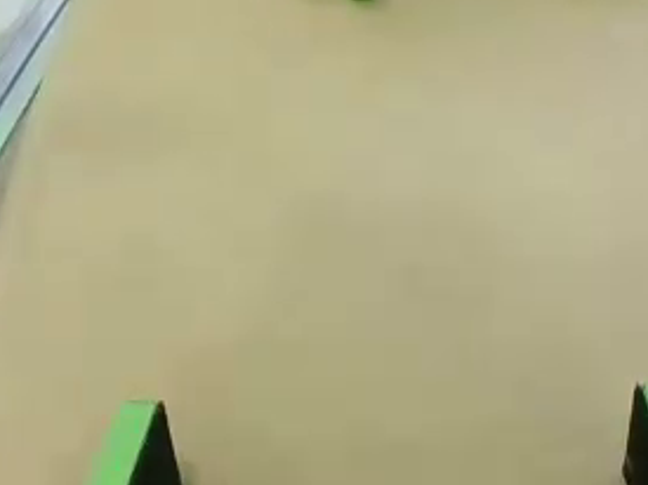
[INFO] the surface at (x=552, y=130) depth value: 19.2 cm
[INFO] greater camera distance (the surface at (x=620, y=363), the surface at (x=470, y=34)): the surface at (x=470, y=34)
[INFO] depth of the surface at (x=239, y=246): 17.9 cm
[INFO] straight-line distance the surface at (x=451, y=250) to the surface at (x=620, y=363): 4.2 cm
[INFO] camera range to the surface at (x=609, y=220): 17.3 cm
